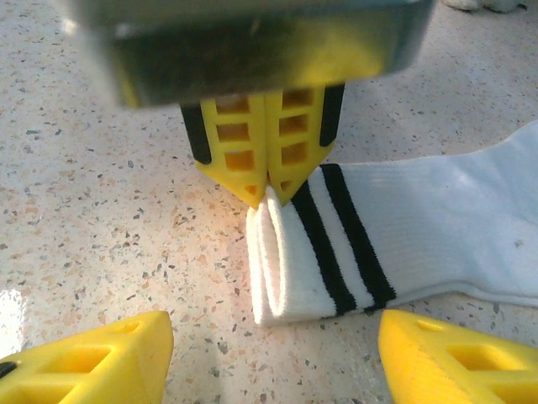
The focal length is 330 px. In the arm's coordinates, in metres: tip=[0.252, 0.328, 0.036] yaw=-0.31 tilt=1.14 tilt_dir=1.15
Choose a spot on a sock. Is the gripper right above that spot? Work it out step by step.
Sock: pixel (372, 236)
Going straight down, the gripper lands at: (257, 352)
Error right in the picture ≈ 0.051 m
Error up in the picture ≈ 0.050 m
Picture right, in the arm's axes = (cos(yaw), sin(yaw)) = (cos(-0.31), sin(-0.31)) = (0.952, -0.305)
Picture up, in the arm's axes = (-sin(yaw), cos(yaw)) = (0.305, 0.952)
Move = error right × picture right + error up × picture up = 0.051 × (0.952, -0.305) + 0.050 × (0.305, 0.952) = (0.064, 0.032) m
Target = tip + move = (0.252, 0.328) + (0.064, 0.032) = (0.316, 0.360) m
Length of the move = √(0.064² + 0.032²) = 0.072 m
Lined up (within 0.02 m)? 0.072 ≥ 0.02, so no
